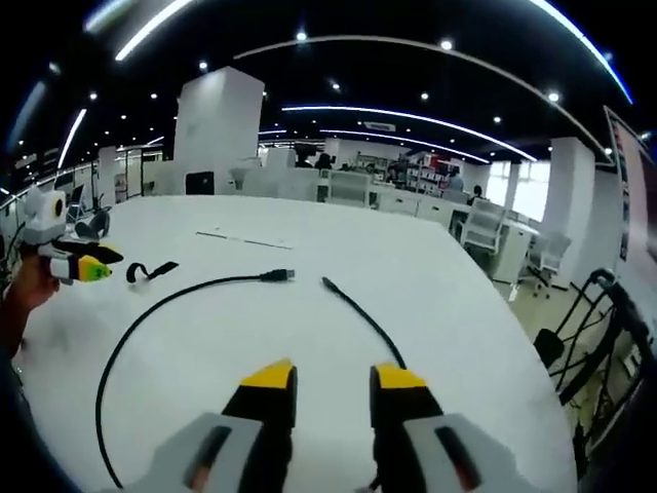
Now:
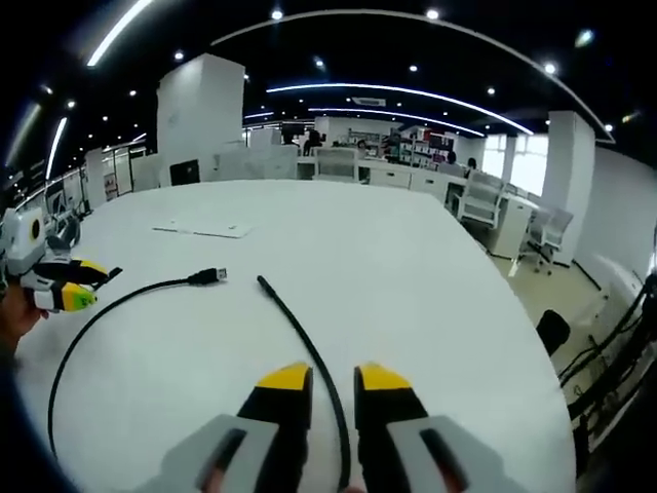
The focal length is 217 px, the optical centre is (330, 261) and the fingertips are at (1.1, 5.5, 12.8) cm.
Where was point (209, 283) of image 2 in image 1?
[279, 281]
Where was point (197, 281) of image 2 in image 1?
[269, 279]
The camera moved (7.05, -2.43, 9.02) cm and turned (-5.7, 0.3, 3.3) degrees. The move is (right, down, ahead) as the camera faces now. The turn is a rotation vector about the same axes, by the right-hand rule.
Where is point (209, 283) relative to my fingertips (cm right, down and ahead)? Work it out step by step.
Match in image 1: (279, 281)
Lens distortion: too large to triangulate
Estimated depth ≈ 23.9 cm
Right of the camera ≈ -15.1 cm
Down from the camera ≈ 2.8 cm
Offset = (right, down, depth) - fingertips = (-15.1, 2.8, 23.9) - (1.1, 5.5, 12.8) = (-16.2, -2.7, 11.1) cm
Between the fingers? no
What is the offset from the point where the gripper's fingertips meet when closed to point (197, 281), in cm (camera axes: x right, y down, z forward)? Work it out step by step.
Match in image 1: (269, 279)
Lens distortion: too large to triangulate
Estimated depth ≈ 23.0 cm
Right of the camera ≈ -16.4 cm
Down from the camera ≈ 2.5 cm
Offset = (right, down, depth) - fingertips = (-16.4, 2.5, 23.0) - (1.1, 5.5, 12.8) = (-17.5, -3.0, 10.2) cm
Between the fingers? no
